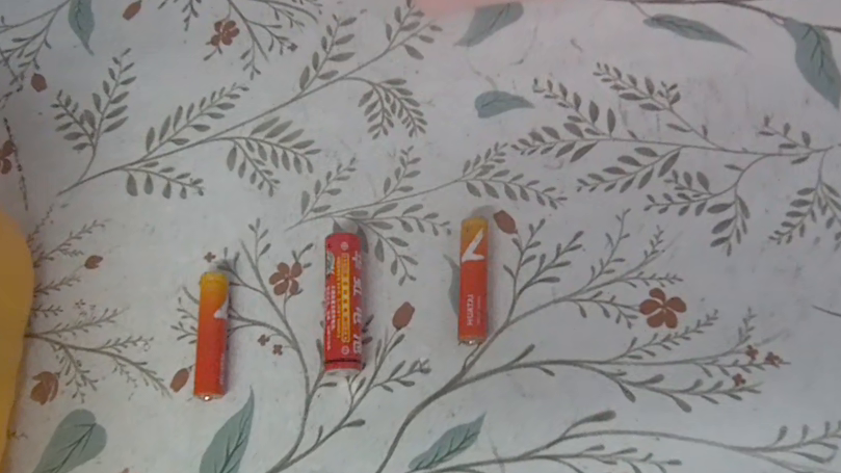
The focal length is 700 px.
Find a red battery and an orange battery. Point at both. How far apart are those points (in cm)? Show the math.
Red battery: at (343, 246), depth ≈ 25.5 cm
Orange battery: at (211, 337), depth ≈ 25.4 cm
Difference across the image ≈ 5.7 cm
Depth difference = 25.5 − 25.4 = 0.1 cm
Total distance = √(difference across the image² + depth difference²) = √(5.7² + 0.1²) = 5.7 cm
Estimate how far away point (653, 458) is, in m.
0.23
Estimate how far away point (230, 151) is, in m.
0.29
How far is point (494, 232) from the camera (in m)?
0.27
